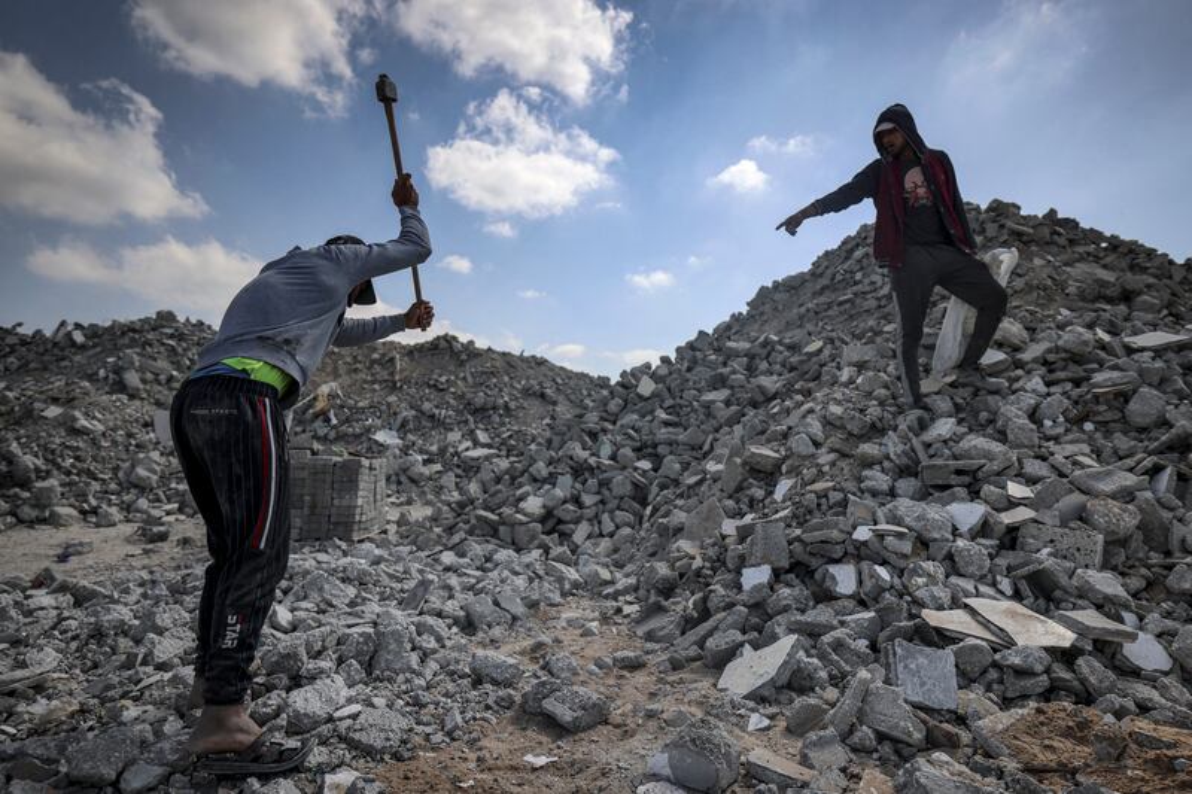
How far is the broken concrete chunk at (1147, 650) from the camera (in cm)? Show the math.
Edges: (1137, 635), (1169, 670)
Actual span ≈ 22.9 cm
Span in the image = √((1169 − 1137)² + (670 − 635)²) = 47 px
Focal length ≈ 600 px
Depth = focal length × actual span ÷ span in the image = 600 × 22.9 ÷ 47 = 292.3 cm
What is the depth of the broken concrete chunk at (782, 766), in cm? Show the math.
Edges: (744, 755), (809, 784)
Actual span ≈ 25.2 cm
Span in the image = √((809 − 744)² + (784 − 755)²) = 71 px
Depth = focal length × actual span ÷ span in the image = 600 × 25.2 ÷ 71 = 213.0 cm
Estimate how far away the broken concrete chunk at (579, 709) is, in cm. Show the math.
Edges: (541, 709), (610, 710)
Actual span ≈ 31.1 cm
Span in the image = √((610 − 541)² + (710 − 709)²) = 69 px
Depth = focal length × actual span ÷ span in the image = 600 × 31.1 ÷ 69 = 270.4 cm
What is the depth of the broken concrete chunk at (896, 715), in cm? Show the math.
Edges: (862, 700), (926, 733)
Actual span ≈ 28.1 cm
Span in the image = √((926 − 862)² + (733 − 700)²) = 72 px
Depth = focal length × actual span ÷ span in the image = 600 × 28.1 ÷ 72 = 234.2 cm
